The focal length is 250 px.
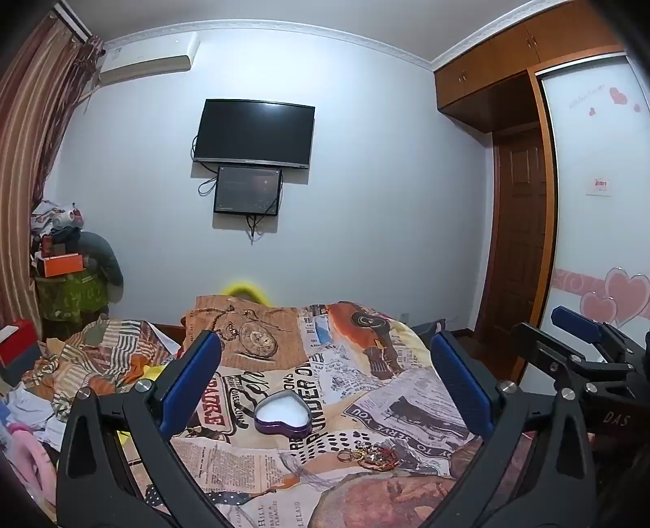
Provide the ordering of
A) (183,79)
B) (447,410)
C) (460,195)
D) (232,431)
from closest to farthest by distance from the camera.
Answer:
(232,431), (447,410), (183,79), (460,195)

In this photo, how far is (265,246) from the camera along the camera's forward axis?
155.7 cm

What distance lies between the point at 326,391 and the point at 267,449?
0.642 feet

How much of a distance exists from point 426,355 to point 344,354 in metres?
0.299

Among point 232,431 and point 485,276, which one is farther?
point 485,276

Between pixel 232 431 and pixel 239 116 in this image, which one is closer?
pixel 232 431

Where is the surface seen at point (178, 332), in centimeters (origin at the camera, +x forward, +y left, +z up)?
(88.6, 61.5, -29.7)

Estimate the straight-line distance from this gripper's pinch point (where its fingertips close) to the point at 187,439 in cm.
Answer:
36.5

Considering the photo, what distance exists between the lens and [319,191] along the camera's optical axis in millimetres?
1592

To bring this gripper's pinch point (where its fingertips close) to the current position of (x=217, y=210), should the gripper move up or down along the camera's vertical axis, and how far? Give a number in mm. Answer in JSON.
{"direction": "up", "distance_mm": 342}

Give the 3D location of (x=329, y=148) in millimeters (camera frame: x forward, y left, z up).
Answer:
(1560, -26, 766)

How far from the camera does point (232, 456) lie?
269 mm

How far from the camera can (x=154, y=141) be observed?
1.237 metres

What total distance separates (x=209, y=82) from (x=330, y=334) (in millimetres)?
1755

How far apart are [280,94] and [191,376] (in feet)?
5.908

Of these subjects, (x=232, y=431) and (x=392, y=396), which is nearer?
(x=232, y=431)

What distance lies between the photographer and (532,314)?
3.154 ft

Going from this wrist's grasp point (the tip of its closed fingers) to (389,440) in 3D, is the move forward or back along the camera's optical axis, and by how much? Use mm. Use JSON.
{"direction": "forward", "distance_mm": 175}

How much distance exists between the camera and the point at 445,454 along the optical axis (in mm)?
254

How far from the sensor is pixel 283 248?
1589 millimetres

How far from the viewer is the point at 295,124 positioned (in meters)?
1.407

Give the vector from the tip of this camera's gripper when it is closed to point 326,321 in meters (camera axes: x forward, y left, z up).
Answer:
(0.834, -0.003, -0.197)

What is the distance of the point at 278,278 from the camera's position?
1.609 metres

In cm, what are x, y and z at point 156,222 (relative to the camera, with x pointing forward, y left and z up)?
(133.4, 109.8, 25.6)

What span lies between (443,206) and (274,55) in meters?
1.792

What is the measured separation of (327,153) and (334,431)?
1584 mm

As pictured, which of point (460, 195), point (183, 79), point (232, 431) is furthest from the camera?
point (460, 195)
